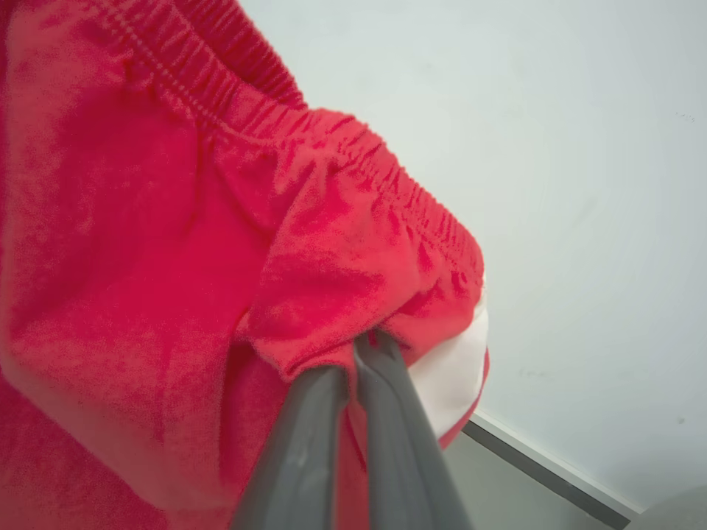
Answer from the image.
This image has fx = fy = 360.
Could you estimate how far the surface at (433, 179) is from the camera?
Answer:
Depth: 60.4 centimeters.
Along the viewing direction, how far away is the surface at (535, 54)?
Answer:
46.5 centimeters, roughly.
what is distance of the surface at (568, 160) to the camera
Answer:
It's roughly 47.0 centimeters from the lens.
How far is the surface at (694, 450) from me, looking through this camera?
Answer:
Approximately 43.8 centimeters.
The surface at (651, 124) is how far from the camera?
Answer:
40.3 centimeters or so.
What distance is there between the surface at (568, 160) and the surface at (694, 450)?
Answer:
Roughly 44.0 centimeters.
